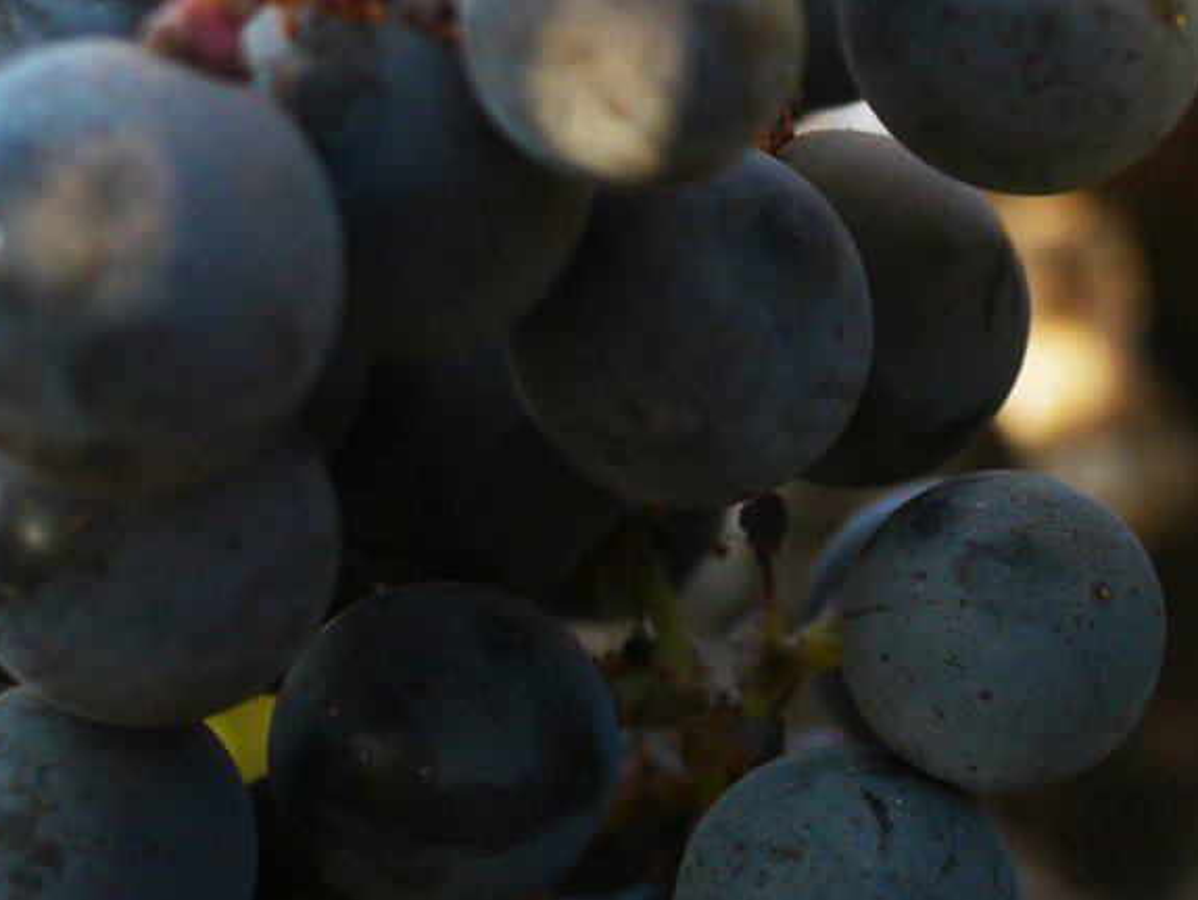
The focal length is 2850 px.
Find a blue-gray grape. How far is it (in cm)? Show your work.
Location: (416, 172)
Edges: (328, 9), (499, 330)
Size in the image = sqrt((499 - 328)**2 + (330 - 9)**2) = 364 px
True size ~ 1.4 cm
Depth = focal length * true size / size in the image = 2850 * 1.4 / 364 = 11.0 cm
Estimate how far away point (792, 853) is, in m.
0.13
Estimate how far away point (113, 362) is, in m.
0.10
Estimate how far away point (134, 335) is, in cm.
10.0
